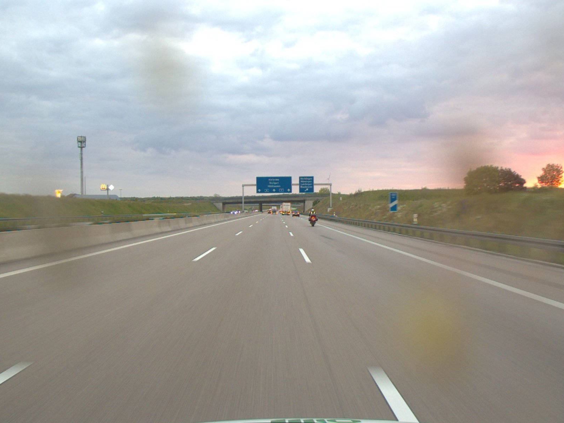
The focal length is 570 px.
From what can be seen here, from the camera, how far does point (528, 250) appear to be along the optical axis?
791 inches

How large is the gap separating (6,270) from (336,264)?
28.0 feet

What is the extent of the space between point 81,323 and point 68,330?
0.40 metres

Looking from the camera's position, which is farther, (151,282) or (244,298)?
(151,282)

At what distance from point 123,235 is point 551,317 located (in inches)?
877

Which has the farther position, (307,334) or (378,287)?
(378,287)

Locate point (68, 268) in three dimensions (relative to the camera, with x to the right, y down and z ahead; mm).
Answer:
(-5388, 1375, 14391)

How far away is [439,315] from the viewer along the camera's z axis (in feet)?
27.9

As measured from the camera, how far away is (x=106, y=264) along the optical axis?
15.4 metres

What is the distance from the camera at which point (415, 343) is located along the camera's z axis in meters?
6.67

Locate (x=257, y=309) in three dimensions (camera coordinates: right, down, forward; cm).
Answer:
(-38, 142, 872)

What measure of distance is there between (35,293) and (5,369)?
5.06 meters

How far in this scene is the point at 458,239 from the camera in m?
28.9

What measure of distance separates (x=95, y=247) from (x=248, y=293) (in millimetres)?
13073

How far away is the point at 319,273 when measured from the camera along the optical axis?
14.0 m

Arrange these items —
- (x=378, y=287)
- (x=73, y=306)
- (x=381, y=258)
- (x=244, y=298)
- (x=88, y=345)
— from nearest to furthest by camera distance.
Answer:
(x=88, y=345), (x=73, y=306), (x=244, y=298), (x=378, y=287), (x=381, y=258)

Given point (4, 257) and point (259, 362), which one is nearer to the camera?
point (259, 362)

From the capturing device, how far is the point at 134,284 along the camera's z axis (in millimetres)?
11571

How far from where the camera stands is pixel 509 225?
29884 mm

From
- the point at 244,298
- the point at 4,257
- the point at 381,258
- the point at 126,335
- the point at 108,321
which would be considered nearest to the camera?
the point at 126,335

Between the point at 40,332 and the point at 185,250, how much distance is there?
14068mm

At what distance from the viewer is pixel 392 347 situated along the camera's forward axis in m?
6.46

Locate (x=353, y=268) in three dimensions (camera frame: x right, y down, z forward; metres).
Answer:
(1.92, 1.45, 15.20)
